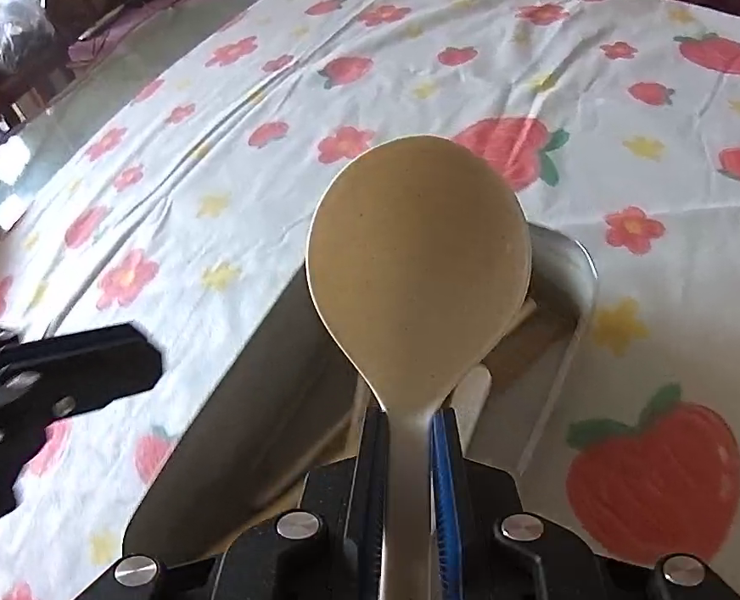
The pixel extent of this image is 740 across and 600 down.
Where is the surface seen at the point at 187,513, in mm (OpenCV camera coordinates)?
(-79, 90, 200)

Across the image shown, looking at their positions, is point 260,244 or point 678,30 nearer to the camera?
point 260,244

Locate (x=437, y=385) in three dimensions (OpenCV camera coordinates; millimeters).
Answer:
(16, 20, 124)

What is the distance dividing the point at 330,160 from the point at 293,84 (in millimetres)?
141

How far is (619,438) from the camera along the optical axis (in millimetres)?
201

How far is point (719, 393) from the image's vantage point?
19.7 centimetres

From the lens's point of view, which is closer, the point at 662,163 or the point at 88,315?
the point at 662,163

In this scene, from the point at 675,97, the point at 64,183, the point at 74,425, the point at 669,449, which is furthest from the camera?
the point at 64,183

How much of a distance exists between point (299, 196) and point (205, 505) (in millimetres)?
213

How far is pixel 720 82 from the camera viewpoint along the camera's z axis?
0.324 m

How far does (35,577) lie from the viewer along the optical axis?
0.734 feet

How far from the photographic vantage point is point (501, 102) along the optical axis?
36.0cm

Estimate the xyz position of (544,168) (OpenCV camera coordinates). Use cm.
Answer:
(10.8, -8.3, 30.8)

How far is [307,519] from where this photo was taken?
81 millimetres

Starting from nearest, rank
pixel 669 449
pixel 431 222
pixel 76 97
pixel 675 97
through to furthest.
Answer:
pixel 431 222
pixel 669 449
pixel 675 97
pixel 76 97

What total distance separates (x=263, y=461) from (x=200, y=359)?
80mm

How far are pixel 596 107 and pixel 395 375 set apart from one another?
12.02 inches

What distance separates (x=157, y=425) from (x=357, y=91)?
1.002ft

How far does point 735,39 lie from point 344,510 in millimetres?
522

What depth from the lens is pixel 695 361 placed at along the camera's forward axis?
8.25 inches

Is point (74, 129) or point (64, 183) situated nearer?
point (64, 183)

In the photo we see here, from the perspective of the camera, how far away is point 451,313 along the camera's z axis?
0.407 feet

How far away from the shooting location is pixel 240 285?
31.2 cm
